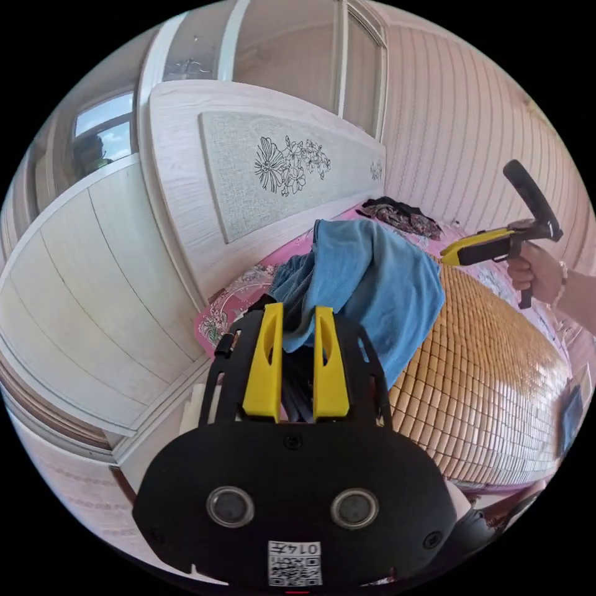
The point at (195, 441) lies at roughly 4.1 centimeters from the camera.
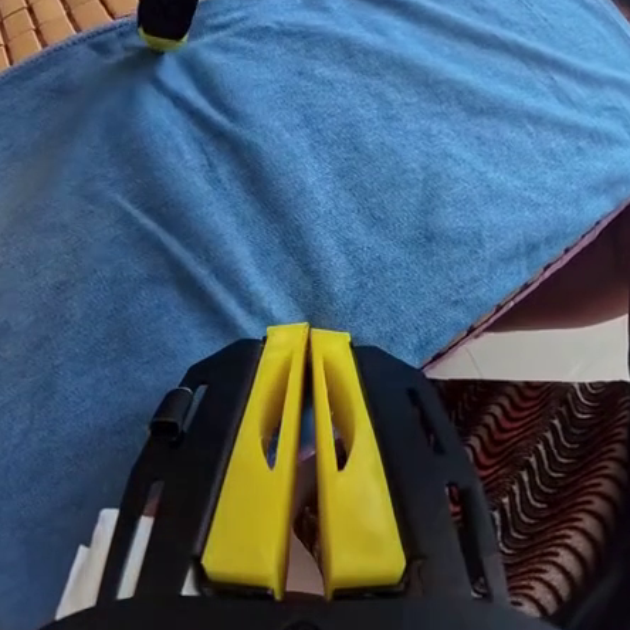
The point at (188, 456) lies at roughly 7.8 centimeters from the camera.
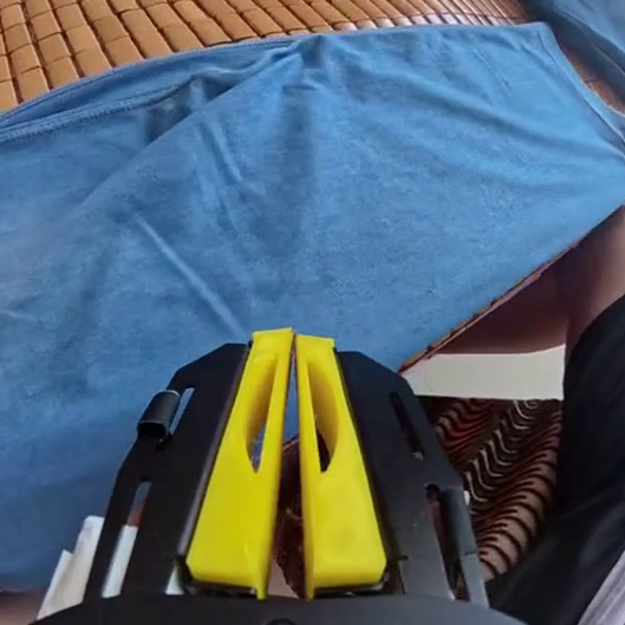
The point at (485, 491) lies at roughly 29.7 centimeters from the camera.
